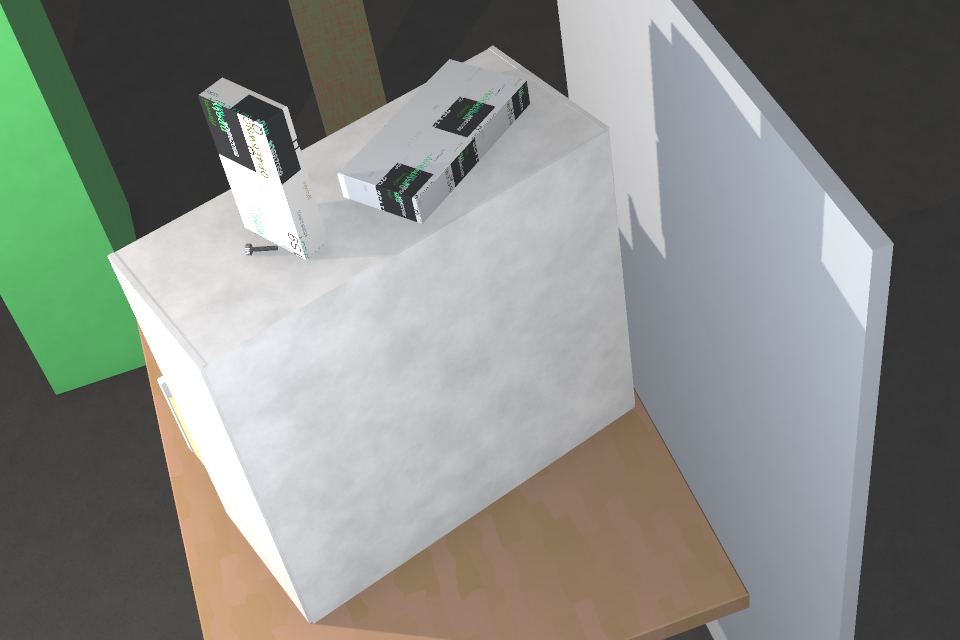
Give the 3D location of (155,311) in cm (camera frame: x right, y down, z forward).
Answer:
(-31.6, -0.8, 135.5)

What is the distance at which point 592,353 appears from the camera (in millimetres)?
1651

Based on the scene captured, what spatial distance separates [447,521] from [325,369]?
35.2 cm

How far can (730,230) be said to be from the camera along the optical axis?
5.164ft

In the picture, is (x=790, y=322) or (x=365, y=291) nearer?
(x=365, y=291)

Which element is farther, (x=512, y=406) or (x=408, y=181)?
(x=512, y=406)

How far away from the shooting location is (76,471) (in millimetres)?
2850

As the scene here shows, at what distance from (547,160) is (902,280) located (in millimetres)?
1673

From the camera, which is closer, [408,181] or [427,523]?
[408,181]

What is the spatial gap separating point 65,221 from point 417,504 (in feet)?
4.555

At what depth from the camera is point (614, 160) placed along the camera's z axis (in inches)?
77.73

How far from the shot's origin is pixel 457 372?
1519 millimetres

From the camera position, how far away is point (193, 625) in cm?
255.2

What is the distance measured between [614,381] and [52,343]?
1597 millimetres

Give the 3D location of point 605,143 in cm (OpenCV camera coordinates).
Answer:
(13.1, -18.5, 145.6)

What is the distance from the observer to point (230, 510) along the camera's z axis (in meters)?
1.695

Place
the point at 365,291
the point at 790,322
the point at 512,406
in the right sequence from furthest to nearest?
the point at 512,406 → the point at 790,322 → the point at 365,291

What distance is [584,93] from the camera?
2015mm

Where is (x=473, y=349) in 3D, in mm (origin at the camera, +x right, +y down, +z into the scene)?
(-7, 32, 1514)

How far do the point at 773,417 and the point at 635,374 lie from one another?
659 mm

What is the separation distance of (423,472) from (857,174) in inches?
73.48

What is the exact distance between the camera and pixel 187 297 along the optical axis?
53.66 inches

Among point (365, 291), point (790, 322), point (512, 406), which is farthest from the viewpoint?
point (512, 406)
